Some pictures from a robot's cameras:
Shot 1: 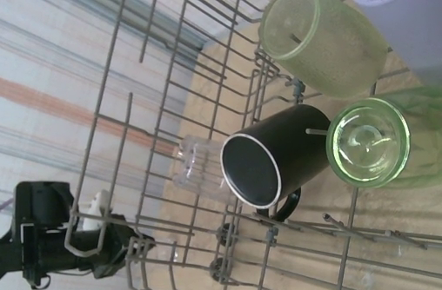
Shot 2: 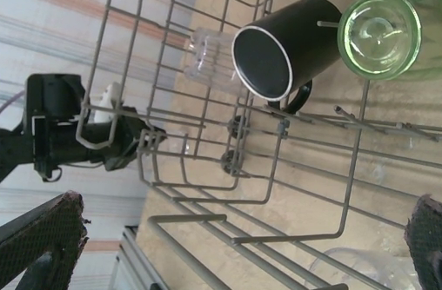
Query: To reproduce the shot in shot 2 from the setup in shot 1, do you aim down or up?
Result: down
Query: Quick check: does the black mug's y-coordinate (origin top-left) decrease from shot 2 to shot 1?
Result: no
